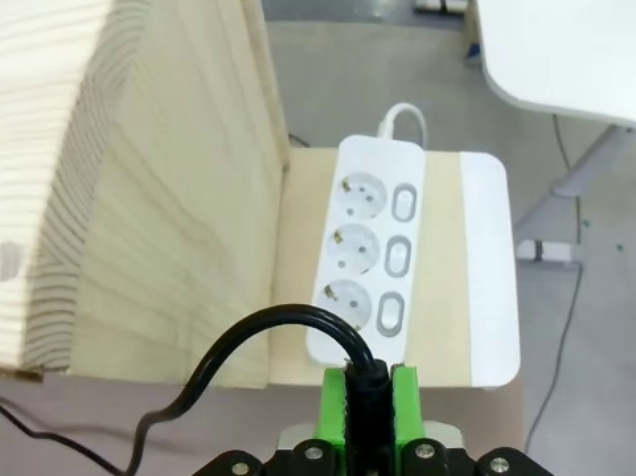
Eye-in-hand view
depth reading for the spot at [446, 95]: 159 cm
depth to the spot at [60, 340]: 9 cm
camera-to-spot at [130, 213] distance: 13 cm
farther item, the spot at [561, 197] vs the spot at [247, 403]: the spot at [561, 197]
